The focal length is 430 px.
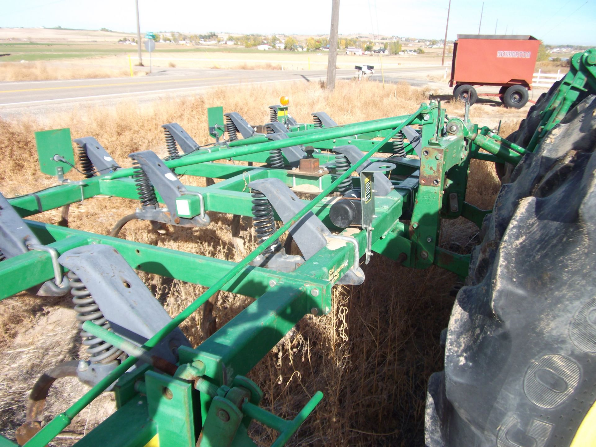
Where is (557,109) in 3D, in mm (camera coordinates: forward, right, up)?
(3225, 1936, 849)

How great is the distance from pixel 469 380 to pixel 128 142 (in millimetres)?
7710

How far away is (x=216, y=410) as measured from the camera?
41.6 inches

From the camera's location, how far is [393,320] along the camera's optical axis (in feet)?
10.3

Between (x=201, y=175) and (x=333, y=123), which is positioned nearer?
(x=201, y=175)

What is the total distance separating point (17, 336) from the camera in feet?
10.7

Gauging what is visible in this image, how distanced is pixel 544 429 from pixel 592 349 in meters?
0.28

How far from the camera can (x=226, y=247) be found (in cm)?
437

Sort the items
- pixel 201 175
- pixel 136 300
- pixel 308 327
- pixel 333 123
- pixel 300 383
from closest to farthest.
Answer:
pixel 136 300
pixel 300 383
pixel 308 327
pixel 201 175
pixel 333 123

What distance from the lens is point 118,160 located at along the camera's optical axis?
24.4 feet

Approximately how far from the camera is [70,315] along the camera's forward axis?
353 centimetres

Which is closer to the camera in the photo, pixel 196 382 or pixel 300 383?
pixel 196 382

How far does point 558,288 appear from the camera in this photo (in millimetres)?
1220

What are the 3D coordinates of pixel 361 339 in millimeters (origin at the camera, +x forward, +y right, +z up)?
(3000, 439, -805)

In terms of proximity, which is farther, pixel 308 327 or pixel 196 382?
pixel 308 327

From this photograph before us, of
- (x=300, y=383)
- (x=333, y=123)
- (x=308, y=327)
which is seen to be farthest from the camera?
(x=333, y=123)

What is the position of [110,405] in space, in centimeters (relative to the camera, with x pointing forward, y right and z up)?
(265, -115, -112)

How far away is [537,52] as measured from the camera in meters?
15.9

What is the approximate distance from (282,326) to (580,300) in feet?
2.89

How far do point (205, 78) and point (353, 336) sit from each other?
2528 cm

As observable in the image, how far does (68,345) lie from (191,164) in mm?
1640

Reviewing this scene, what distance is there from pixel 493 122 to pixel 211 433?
14.0m

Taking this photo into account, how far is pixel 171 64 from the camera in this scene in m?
37.8
